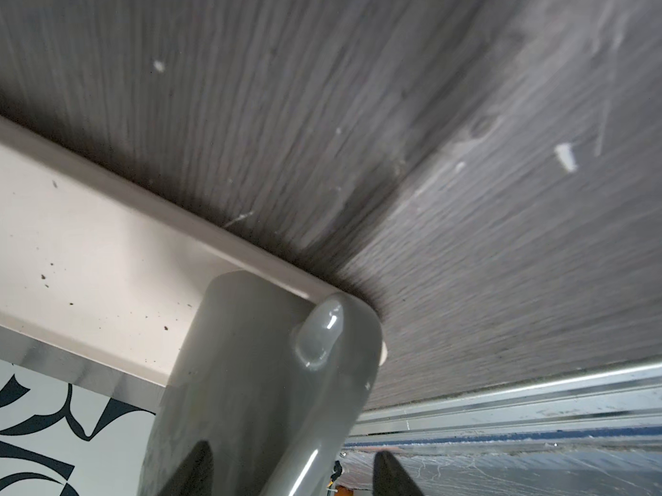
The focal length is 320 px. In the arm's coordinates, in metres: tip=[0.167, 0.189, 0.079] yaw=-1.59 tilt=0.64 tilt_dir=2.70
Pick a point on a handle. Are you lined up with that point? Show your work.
Handle: at (344, 324)
Spot straight below the gripper: (334, 286)
Gap right in the picture ~ 0.006 m
Gap up in the picture ~ 0.012 m (measured parallel to the ground, though from here the point appears below the landing spot)
Picture right, in the arm's axes = (cos(yaw), sin(yaw)) = (cos(-1.59), sin(-1.59)) = (-0.019, -1.000)
Picture up, in the arm's axes = (-sin(yaw), cos(yaw)) = (1.000, -0.019)
Move = gap right * picture right + gap up * picture up = 0.006 * (-0.019, -1.000) + 0.012 * (1.000, -0.019) = (0.012, -0.006) m
Goal = tip + move = (0.167, 0.189) + (0.012, -0.006) = (0.179, 0.183) m
Distance to move = sqrt(0.012**2 + (-0.006)**2) = 0.013 m
Lined up (within 0.02 m)? 0.013 < 0.02, so yes
